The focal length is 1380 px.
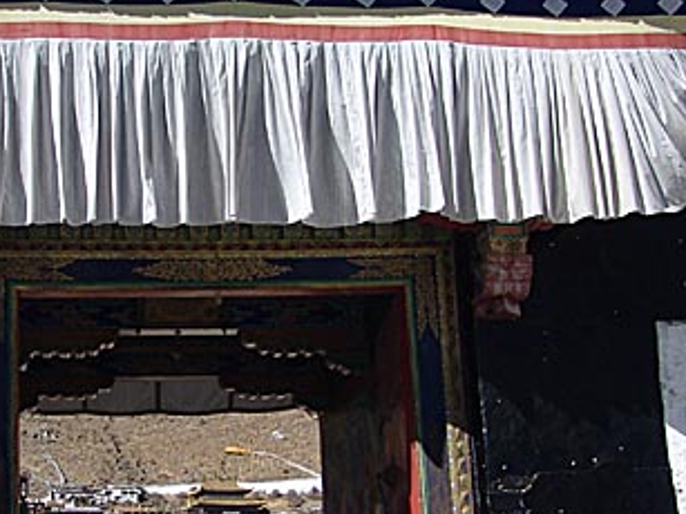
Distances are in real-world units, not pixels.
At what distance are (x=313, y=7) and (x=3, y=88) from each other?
194cm

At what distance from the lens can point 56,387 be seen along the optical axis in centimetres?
1265

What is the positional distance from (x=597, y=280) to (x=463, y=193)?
1456 millimetres

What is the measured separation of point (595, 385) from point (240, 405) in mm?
6624

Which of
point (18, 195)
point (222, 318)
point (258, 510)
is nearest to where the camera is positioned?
point (18, 195)

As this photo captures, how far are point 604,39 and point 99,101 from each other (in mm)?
3155

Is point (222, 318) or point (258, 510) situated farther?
point (258, 510)

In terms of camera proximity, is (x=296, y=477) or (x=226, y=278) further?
(x=296, y=477)

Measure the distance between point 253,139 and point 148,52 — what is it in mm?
803

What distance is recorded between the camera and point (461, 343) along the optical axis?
9.28 meters

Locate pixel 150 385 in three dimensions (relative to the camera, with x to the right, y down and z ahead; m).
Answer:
(-2.08, 1.39, 14.74)

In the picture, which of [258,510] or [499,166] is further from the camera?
[258,510]

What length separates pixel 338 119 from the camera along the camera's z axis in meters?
8.31

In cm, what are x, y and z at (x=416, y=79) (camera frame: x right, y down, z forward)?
(44, -107, 842)

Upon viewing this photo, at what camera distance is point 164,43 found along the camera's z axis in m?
8.18

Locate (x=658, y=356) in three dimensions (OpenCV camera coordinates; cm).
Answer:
(209, 67, 933)

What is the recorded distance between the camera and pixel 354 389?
12.2 meters

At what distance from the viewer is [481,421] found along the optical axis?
29.3ft

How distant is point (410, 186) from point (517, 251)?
1.03 metres

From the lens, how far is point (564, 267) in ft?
30.6

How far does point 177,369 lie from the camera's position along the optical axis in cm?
1315

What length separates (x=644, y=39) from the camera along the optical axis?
881 cm

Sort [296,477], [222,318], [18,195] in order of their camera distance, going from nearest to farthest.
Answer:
[18,195] < [222,318] < [296,477]
